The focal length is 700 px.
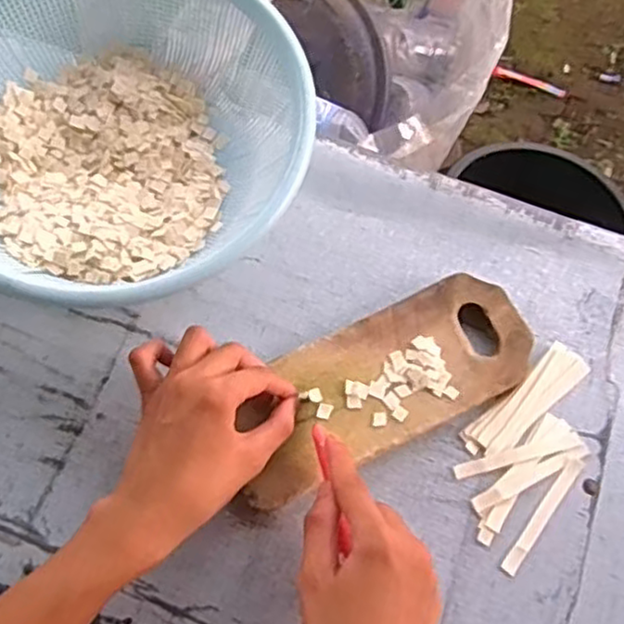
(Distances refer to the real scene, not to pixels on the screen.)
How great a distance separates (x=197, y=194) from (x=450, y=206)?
7.94 inches

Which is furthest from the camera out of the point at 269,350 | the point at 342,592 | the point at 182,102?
the point at 182,102

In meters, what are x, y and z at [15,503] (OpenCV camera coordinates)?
(-0.202, 0.130, 0.467)

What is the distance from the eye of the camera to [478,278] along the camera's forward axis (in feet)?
1.777

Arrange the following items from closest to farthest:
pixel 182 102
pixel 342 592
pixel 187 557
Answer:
pixel 342 592 < pixel 187 557 < pixel 182 102

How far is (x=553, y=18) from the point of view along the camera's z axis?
5.935ft

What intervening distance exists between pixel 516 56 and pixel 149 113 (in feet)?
4.762

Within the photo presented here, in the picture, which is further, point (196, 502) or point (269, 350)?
point (269, 350)

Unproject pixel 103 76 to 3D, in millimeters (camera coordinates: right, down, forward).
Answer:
(-172, -195, 569)

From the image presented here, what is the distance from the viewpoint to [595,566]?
48.9 centimetres

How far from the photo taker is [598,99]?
1.768 m

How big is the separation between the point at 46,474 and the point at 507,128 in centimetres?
152.1

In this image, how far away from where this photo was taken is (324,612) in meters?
0.384

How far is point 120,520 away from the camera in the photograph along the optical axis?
40.3cm

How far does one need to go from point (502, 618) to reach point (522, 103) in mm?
1523

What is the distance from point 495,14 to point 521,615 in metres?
0.555

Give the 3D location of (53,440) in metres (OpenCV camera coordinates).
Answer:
(-0.182, 0.091, 0.483)

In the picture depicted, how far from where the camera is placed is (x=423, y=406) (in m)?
0.503

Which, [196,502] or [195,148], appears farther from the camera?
[195,148]

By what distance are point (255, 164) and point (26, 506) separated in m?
0.296

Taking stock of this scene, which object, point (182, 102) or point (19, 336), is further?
point (182, 102)

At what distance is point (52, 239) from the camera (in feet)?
1.623

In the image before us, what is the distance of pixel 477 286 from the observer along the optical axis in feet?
1.763
